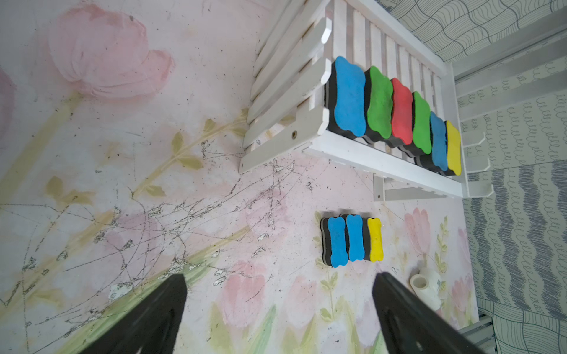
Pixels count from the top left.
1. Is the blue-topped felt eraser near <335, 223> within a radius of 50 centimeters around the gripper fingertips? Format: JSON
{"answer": true}
